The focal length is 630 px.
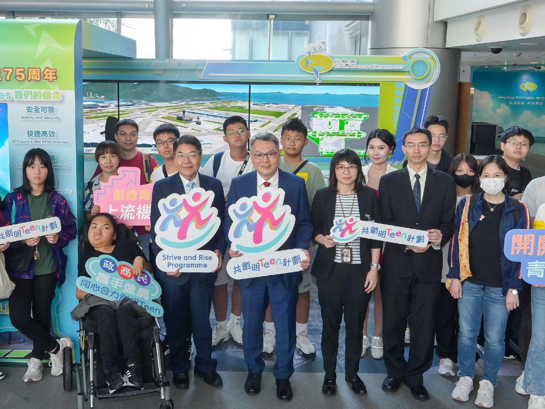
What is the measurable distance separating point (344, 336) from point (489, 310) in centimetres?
157

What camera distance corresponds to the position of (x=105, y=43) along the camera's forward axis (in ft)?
16.7

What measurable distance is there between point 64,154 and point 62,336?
4.38 feet

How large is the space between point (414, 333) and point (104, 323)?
78.7 inches

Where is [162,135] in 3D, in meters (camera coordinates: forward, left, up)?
(4.41, 0.78, 0.48)

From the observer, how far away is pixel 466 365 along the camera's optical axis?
4298 mm

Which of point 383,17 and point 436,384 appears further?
point 383,17

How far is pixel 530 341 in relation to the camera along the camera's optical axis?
425 centimetres

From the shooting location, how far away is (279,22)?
1015 cm

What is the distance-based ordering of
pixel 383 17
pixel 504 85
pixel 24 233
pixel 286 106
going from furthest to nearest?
1. pixel 504 85
2. pixel 383 17
3. pixel 286 106
4. pixel 24 233

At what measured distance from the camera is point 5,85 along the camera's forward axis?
4.12m

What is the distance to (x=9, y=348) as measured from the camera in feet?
15.0

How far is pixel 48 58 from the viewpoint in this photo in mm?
4111

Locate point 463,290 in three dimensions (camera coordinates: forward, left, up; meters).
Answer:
(4.11, -1.21, -0.54)

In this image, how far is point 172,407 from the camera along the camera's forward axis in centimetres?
367

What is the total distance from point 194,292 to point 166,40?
20.5ft

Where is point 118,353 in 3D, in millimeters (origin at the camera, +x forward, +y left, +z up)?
(3807, 949, -918)

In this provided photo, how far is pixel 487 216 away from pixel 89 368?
259cm

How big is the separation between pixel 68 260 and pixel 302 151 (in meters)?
3.02

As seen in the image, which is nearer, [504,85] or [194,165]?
[194,165]

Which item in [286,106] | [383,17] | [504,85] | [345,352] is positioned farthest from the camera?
[504,85]

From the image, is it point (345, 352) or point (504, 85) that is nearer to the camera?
point (345, 352)

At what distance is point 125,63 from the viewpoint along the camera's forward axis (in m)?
6.64
